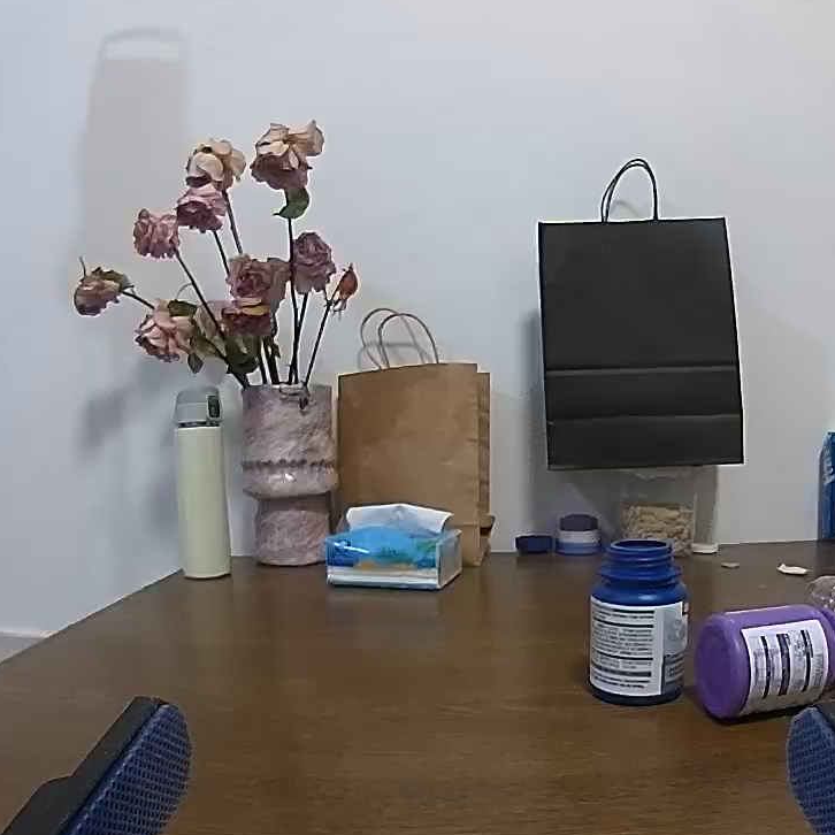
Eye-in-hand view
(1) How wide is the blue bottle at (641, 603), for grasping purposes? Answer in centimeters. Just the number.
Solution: 6.1
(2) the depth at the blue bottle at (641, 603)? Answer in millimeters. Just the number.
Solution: 421
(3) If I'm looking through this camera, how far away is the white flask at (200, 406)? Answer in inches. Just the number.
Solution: 32.0
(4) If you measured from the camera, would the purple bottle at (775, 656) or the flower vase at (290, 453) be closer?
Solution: purple bottle
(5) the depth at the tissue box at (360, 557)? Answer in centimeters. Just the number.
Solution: 77.5
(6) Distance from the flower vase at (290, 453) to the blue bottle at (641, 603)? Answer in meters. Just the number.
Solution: 0.596
